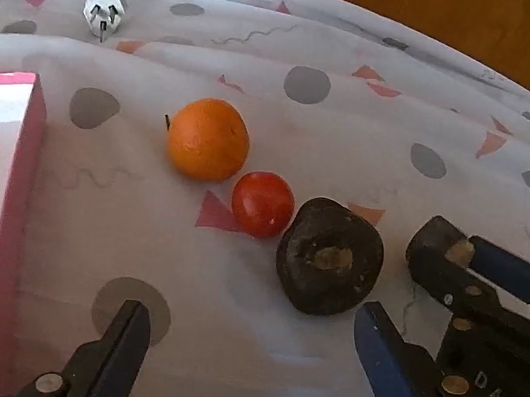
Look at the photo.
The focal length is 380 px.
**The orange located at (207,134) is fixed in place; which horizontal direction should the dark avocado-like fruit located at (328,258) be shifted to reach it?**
left

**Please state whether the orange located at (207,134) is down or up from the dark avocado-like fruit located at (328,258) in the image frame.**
up

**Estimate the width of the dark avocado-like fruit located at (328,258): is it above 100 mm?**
no

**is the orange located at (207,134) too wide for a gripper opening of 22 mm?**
yes

